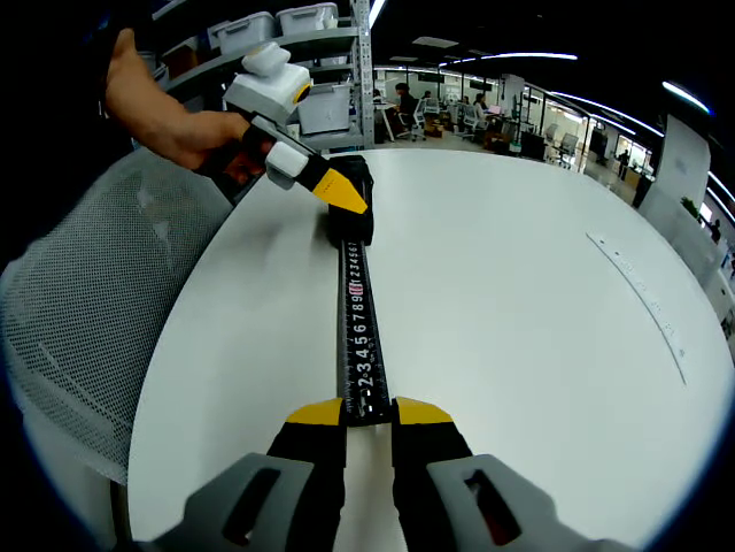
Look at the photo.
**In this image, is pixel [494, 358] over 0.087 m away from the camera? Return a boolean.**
True

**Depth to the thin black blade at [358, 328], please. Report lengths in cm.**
15.4

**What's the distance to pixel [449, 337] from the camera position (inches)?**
6.8

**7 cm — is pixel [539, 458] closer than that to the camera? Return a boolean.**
False

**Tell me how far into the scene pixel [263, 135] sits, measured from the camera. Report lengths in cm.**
17.7

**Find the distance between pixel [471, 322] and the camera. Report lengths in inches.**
7.1

